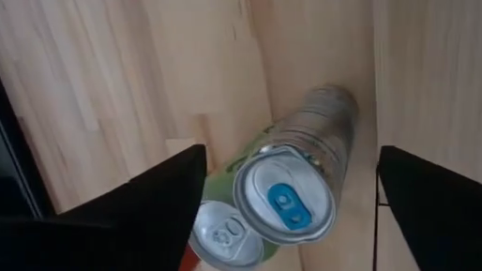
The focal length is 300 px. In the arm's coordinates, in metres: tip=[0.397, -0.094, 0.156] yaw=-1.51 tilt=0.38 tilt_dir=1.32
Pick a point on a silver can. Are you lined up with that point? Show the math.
Silver can: at (296, 181)
Where the gripper would land: (349, 88)
Offset right in the image ≈ -0.009 m
Offset up in the image ≈ -0.025 m
Image right, in the arm's axes = (cos(yaw), sin(yaw)) = (cos(-1.51), sin(-1.51)) = (0.061, -0.998)
Image up, in the arm's axes = (-sin(yaw), cos(yaw)) = (0.998, 0.061)
Move = offset right × image right + offset up × image up = -0.009 × (0.061, -0.998) + (-0.025) × (0.998, 0.061) = (-0.025, 0.007) m
New position = tip + move = (0.397, -0.094) + (-0.025, 0.007) = (0.372, -0.087) m
Length of the move = √((-0.025)² + 0.007²) = 0.026 m
Lined up (within 0.02 m)? 0.026 ≥ 0.02, so no
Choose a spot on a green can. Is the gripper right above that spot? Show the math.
Green can: at (218, 226)
Where the gripper would land: (349, 88)
Offset right in the image ≈ -0.061 m
Offset up in the image ≈ -0.070 m
Image right, in the arm's axes = (cos(yaw), sin(yaw)) = (cos(-1.51), sin(-1.51)) = (0.061, -0.998)
Image up, in the arm's axes = (-sin(yaw), cos(yaw)) = (0.998, 0.061)
Move = offset right × image right + offset up × image up = -0.061 × (0.061, -0.998) + (-0.070) × (0.998, 0.061) = (-0.074, 0.057) m
New position = tip + move = (0.397, -0.094) + (-0.074, 0.057) = (0.323, -0.037) m
Length of the move = √((-0.074)² + 0.057²) = 0.093 m
Lined up (within 0.02 m)? 0.093 ≥ 0.02, so no
